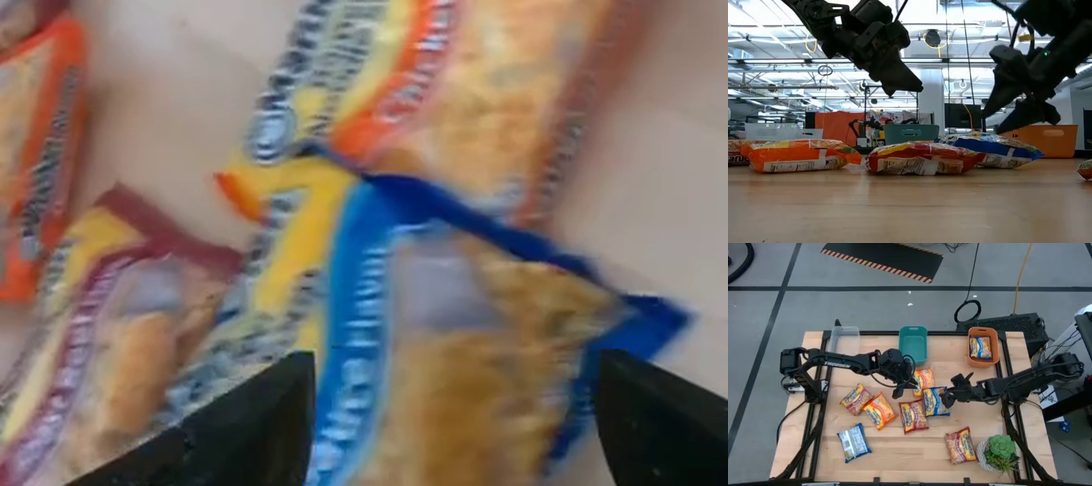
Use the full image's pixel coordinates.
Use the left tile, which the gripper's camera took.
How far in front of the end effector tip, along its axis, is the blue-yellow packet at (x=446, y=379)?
0.6 in or so.
